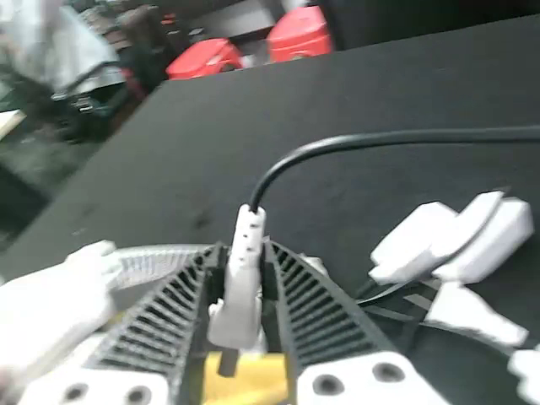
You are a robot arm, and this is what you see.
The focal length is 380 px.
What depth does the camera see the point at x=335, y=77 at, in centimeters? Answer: 44.8 centimeters.
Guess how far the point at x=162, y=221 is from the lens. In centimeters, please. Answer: Maybe 42.3 centimeters.
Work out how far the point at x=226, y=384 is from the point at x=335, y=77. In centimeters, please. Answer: The distance is about 38.9 centimeters.
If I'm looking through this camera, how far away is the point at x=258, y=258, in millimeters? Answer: 123 millimeters, roughly.
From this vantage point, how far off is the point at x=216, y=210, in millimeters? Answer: Maybe 388 millimeters.
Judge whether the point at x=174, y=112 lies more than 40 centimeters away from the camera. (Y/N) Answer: Y.
